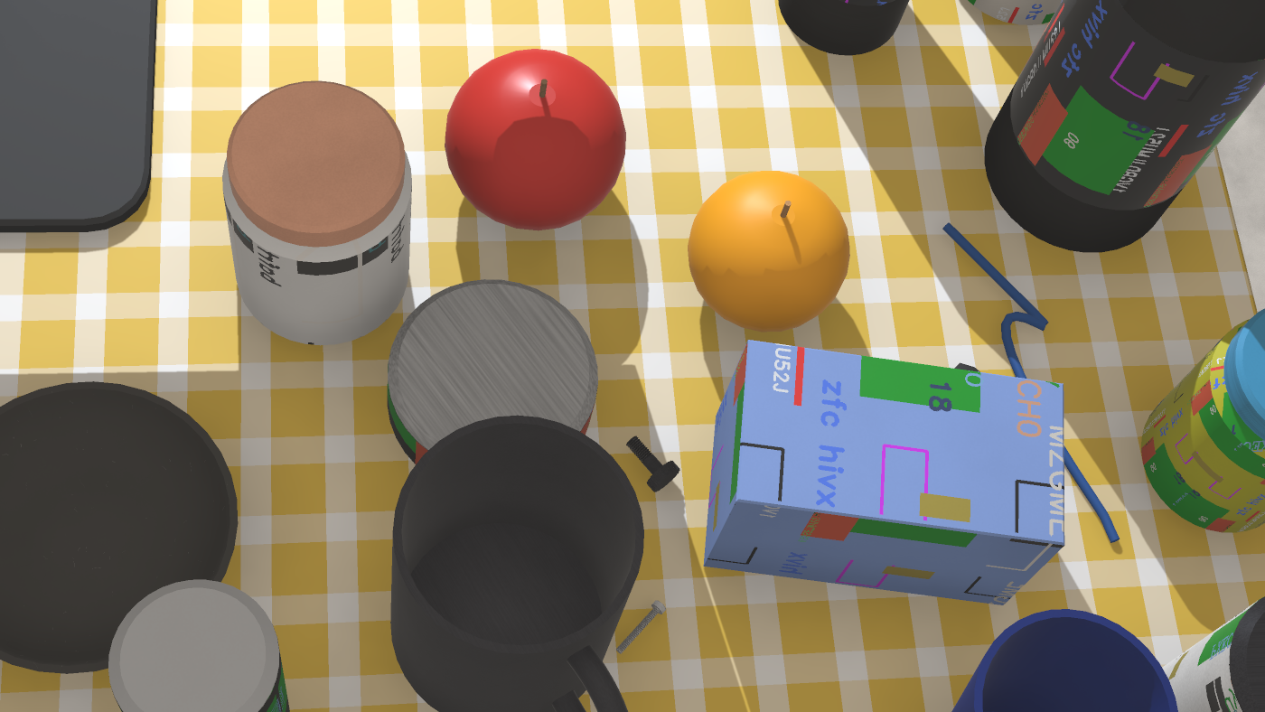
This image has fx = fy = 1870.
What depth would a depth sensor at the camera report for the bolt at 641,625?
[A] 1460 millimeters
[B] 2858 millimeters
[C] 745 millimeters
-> [C] 745 millimeters
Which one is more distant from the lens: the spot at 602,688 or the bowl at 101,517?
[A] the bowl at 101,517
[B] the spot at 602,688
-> [A] the bowl at 101,517
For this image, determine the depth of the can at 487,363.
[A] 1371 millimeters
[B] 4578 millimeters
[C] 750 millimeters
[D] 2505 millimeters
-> [C] 750 millimeters
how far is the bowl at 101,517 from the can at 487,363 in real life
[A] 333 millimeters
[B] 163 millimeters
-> [B] 163 millimeters
